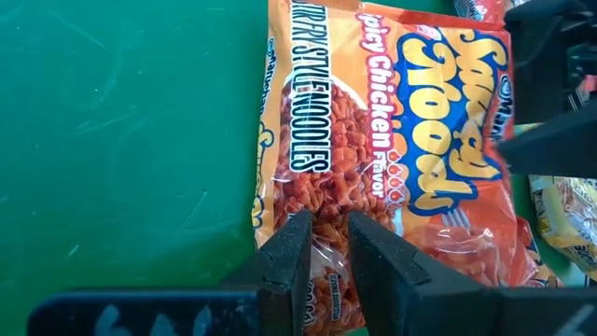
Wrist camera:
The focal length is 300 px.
Could you estimate how far the red Maruchan noodle packet at 386,112 is from the camera (m)? Just the number.
0.114
Compute the x-y correction (tool frame, no approach) needed to point the gripper at the red Maruchan noodle packet at 386,112. Use m. Just the number. Use signs: + is right and down.
+0.022, -0.037
